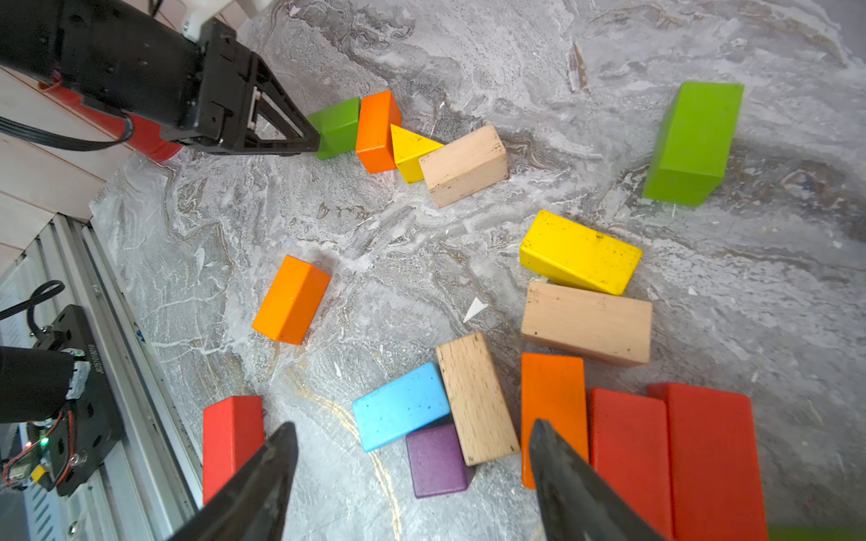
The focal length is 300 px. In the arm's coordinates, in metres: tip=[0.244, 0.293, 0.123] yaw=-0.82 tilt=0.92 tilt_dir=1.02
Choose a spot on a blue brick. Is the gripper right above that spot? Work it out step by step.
Blue brick: pixel (401, 405)
Spot straight below the gripper: (465, 427)
Gap right in the image ≈ -0.037 m
Gap up in the image ≈ 0.010 m
Image right, in the arm's axes = (cos(yaw), sin(yaw)) = (cos(-0.82), sin(-0.82)) = (0.682, -0.731)
Image up, in the arm's axes = (-sin(yaw), cos(yaw)) = (0.731, 0.682)
Move = gap right × image right + gap up × image up = -0.037 × (0.682, -0.731) + 0.010 × (0.731, 0.682) = (-0.018, 0.034) m
Target = tip + move = (0.244, 0.293) + (-0.018, 0.034) = (0.226, 0.327) m
Length of the move = √((-0.018)² + 0.034²) = 0.038 m
Lined up (within 0.02 m)? 0.038 ≥ 0.02, so no
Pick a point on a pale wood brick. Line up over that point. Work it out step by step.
Pale wood brick: pixel (475, 398)
Spot straight below the gripper: (465, 427)
Gap right in the image ≈ 0.007 m
Gap up in the image ≈ 0.014 m
Image right, in the arm's axes = (cos(yaw), sin(yaw)) = (cos(-0.82), sin(-0.82)) = (0.682, -0.731)
Image up, in the arm's axes = (-sin(yaw), cos(yaw)) = (0.731, 0.682)
Move = gap right × image right + gap up × image up = 0.007 × (0.682, -0.731) + 0.014 × (0.731, 0.682) = (0.015, 0.004) m
Target = tip + move = (0.244, 0.293) + (0.015, 0.004) = (0.259, 0.297) m
Length of the move = √(0.015² + 0.004²) = 0.016 m
Lined up already (within 0.02 m)? 0.016 < 0.02, so yes
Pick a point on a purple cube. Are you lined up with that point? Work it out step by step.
Purple cube: pixel (436, 461)
Spot straight below the gripper: (465, 427)
Gap right in the image ≈ -0.017 m
Gap up in the image ≈ -0.015 m
Image right, in the arm's axes = (cos(yaw), sin(yaw)) = (cos(-0.82), sin(-0.82)) = (0.682, -0.731)
Image up, in the arm's axes = (-sin(yaw), cos(yaw)) = (0.731, 0.682)
Move = gap right × image right + gap up × image up = -0.017 × (0.682, -0.731) + (-0.015) × (0.731, 0.682) = (-0.023, 0.002) m
Target = tip + move = (0.244, 0.293) + (-0.023, 0.002) = (0.221, 0.295) m
Length of the move = √((-0.023)² + 0.002²) = 0.023 m
Lined up (within 0.02 m)? 0.023 ≥ 0.02, so no
